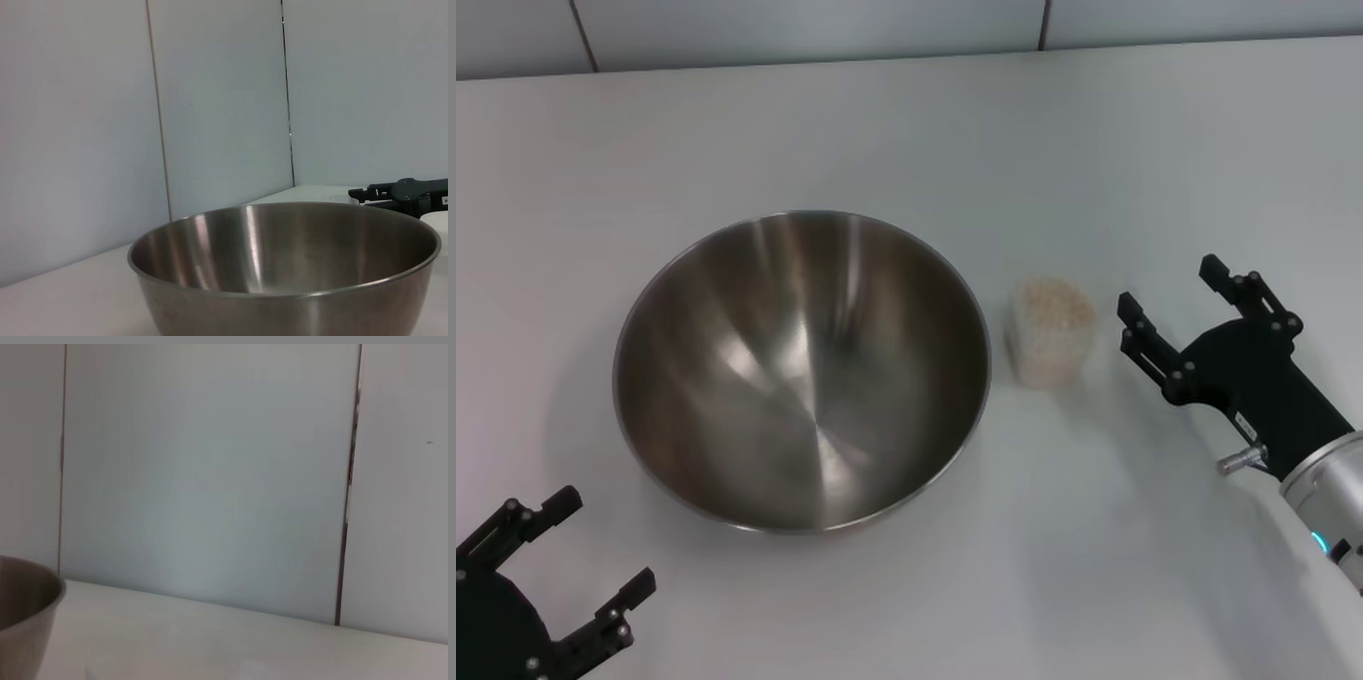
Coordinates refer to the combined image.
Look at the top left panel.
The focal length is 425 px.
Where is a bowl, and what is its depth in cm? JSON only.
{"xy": [286, 274], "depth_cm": 41.0}
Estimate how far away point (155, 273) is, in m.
0.346
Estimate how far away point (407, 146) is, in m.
0.816
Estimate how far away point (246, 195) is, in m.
0.862
